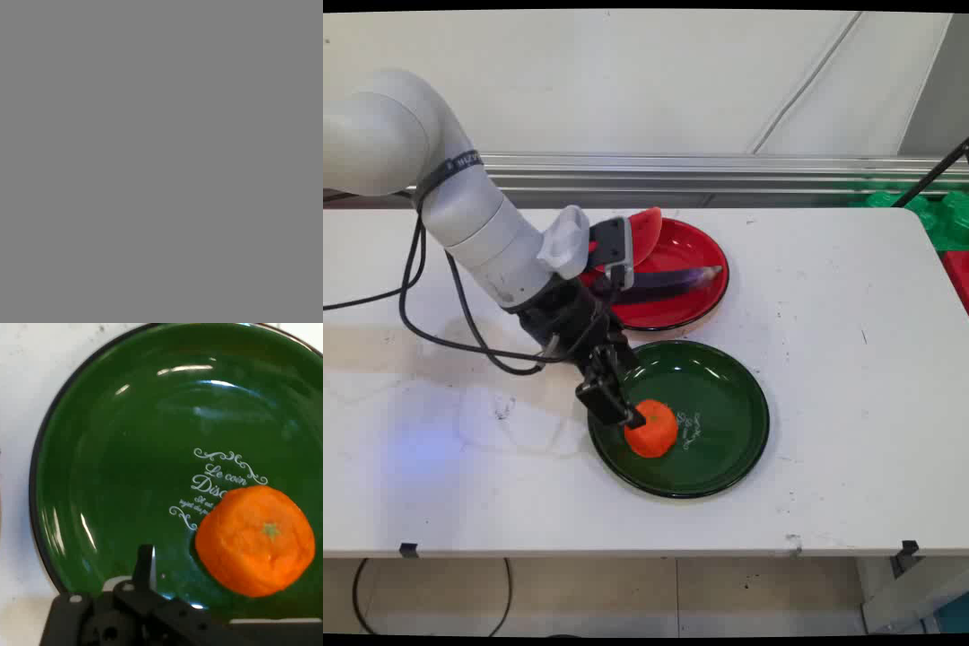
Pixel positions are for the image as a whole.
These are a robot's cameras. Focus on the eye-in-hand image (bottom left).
Question: What is the direct line distance between the spot at (228, 458) and the dark green plate at (121, 457) in centimeters? Just the number.
Answer: 7.2

Question: Which is nearer to us in this shot, the dark green plate at (121, 457) or the orange at (255, 540)?
Answer: orange

Question: What's the range from the camera to the spot at (320, 386) in centimeters? Just the number.
Answer: 27.5

Question: depth from camera for the spot at (18, 481)
(in centimeters) Just the number.
Answer: 26.2

